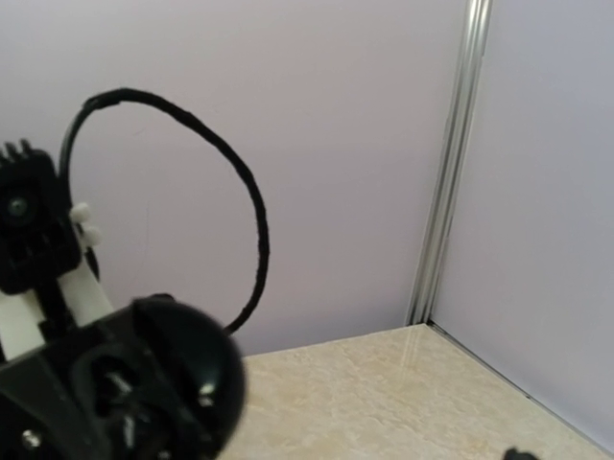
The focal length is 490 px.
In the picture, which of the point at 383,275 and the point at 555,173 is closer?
the point at 555,173

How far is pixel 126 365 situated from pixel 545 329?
2.460 feet

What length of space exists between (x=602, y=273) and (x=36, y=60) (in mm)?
795

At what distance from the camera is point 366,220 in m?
0.841

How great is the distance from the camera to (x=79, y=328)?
187 millimetres

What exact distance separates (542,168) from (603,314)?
0.796 feet

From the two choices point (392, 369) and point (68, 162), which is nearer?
point (68, 162)

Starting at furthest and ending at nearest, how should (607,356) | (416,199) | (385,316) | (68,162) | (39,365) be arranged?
(385,316), (416,199), (607,356), (68,162), (39,365)

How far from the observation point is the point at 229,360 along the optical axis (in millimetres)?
107

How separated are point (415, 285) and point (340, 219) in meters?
0.251

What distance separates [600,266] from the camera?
638mm

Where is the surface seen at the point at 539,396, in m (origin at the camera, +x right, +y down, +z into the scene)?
(0.388, 0.271, 0.730)

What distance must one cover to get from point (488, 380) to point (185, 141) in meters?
0.594

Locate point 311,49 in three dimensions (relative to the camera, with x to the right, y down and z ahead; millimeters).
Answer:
(14, -262, 684)

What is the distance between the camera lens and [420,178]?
2.859 ft

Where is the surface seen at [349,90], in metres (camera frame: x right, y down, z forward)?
(0.074, -0.216, 0.739)

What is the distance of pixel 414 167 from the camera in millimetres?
855

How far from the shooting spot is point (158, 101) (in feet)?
0.767

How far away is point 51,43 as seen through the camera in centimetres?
51.7

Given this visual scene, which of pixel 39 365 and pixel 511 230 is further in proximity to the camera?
pixel 511 230

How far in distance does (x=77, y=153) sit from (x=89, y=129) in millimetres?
34

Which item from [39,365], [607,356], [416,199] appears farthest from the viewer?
[416,199]

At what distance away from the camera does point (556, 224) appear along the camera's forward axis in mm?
700
